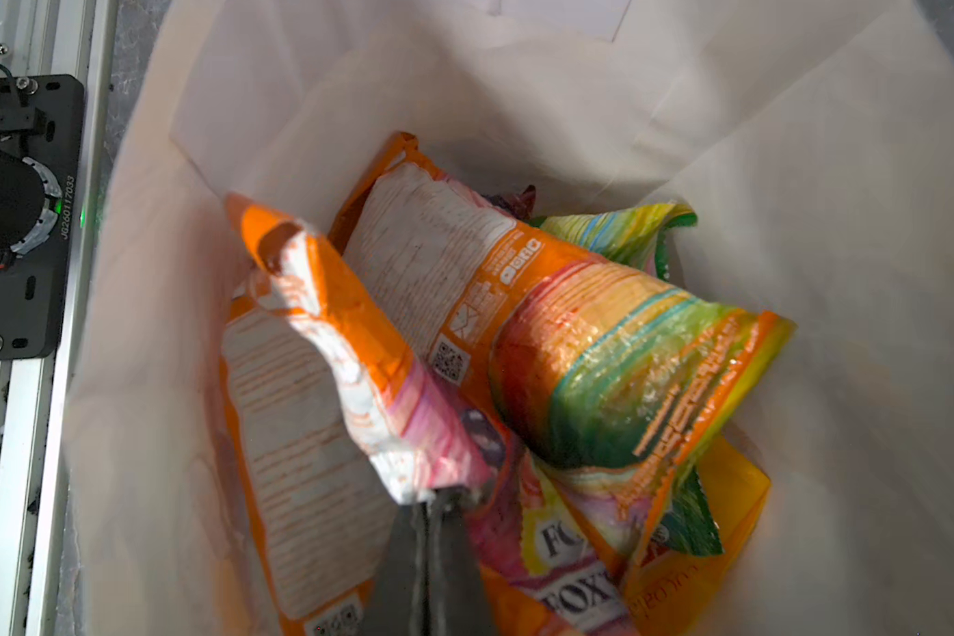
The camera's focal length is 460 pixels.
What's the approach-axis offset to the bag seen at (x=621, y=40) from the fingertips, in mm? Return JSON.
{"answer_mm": 67}
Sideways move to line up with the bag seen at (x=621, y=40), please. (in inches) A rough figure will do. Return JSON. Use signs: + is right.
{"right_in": 2}
